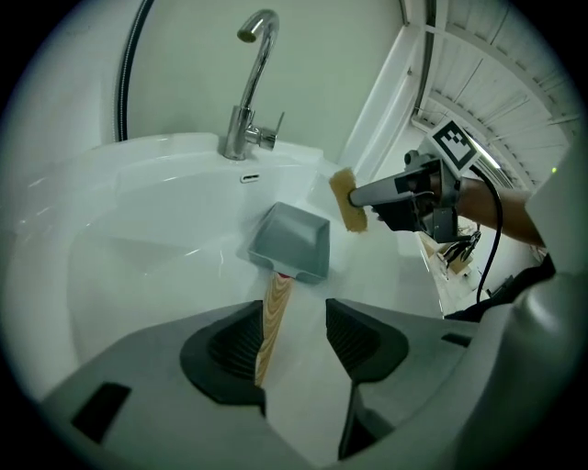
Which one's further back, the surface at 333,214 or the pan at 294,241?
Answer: The surface at 333,214.
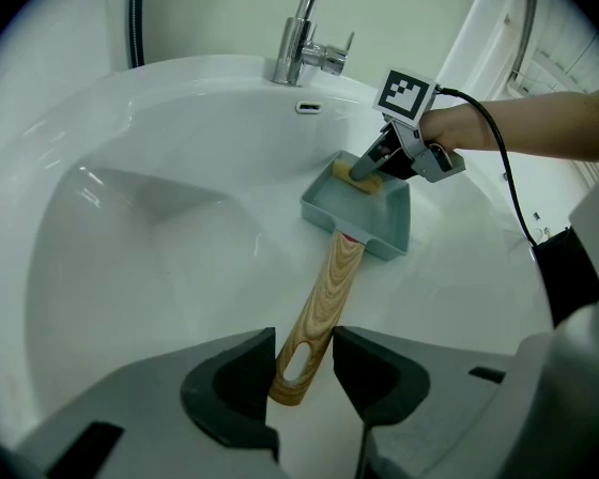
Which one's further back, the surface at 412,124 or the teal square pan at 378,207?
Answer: The teal square pan at 378,207.
